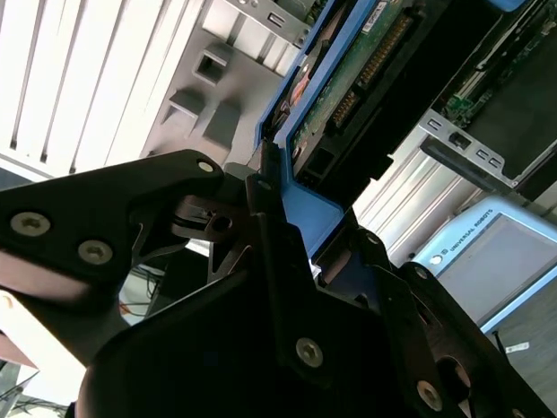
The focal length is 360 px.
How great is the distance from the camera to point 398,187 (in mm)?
508

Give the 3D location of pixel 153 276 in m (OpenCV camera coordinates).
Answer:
(-0.497, 0.269, 1.407)

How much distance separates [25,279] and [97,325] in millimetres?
15

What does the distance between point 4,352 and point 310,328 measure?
68mm

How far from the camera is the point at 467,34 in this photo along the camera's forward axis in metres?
0.11

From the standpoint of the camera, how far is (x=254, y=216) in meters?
0.10

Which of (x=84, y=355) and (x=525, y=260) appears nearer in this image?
(x=84, y=355)

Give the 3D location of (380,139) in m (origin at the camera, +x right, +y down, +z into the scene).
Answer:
(0.036, -0.025, 0.127)

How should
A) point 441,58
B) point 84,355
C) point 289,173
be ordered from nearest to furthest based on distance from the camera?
point 84,355
point 441,58
point 289,173

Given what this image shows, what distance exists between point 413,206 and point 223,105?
30.7cm

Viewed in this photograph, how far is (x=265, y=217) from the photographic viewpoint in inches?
3.78

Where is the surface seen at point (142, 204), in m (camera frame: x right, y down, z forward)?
(-0.033, -0.001, 0.086)

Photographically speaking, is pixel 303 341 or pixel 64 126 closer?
pixel 303 341

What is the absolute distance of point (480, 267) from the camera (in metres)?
0.55

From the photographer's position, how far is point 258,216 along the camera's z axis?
96mm

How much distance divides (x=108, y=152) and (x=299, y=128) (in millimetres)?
405

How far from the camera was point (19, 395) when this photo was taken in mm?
1954

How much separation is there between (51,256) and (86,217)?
1.2cm

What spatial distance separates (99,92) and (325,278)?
0.43 metres

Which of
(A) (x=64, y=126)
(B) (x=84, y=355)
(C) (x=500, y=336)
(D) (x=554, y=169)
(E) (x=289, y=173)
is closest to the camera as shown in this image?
(B) (x=84, y=355)

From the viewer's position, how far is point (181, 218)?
0.345 feet

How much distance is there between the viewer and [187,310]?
6.9 cm

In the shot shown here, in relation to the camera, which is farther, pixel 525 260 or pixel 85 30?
pixel 525 260
